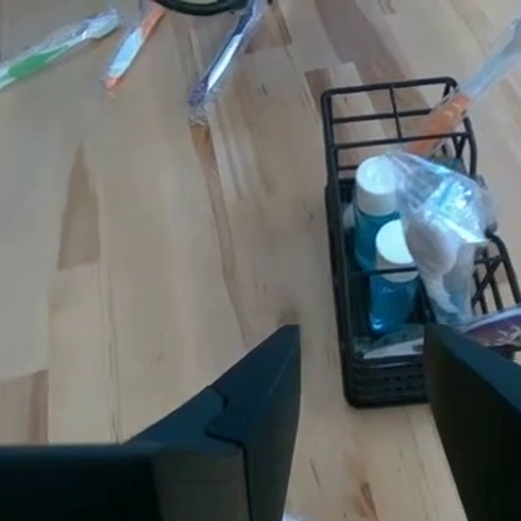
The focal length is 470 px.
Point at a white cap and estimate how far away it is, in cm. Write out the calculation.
Position in the image: (375, 197)
Opposite edges: (375, 157), (375, 214)
Span in the image = 214 - 157 = 57 px
Physical span ≈ 2.8 cm
Depth = focal length · physical span / span in the image = 470 · 2.8 / 57 = 23.1 cm
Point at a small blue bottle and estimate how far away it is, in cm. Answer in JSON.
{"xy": [394, 287], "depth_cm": 23.3}
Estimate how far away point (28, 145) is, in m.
0.38
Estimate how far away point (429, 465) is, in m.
0.26
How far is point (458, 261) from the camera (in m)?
0.20
